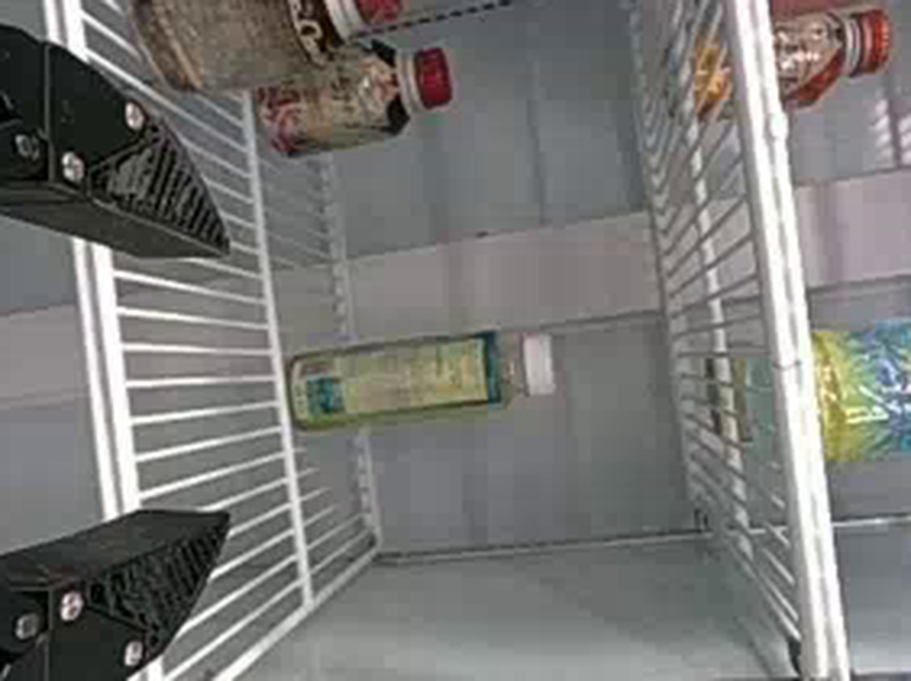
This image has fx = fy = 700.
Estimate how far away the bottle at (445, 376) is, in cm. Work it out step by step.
Real size ≈ 17.9 cm
Endpoints: (287, 393), (554, 365)
Apparent size = √((554 − 287)² + (393 − 365)²) = 268 px
Depth = focal length × real size / apparent size = 700 × 17.9 / 268 = 46.8 cm
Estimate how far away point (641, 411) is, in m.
0.607
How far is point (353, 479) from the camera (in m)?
0.638
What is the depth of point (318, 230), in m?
0.641
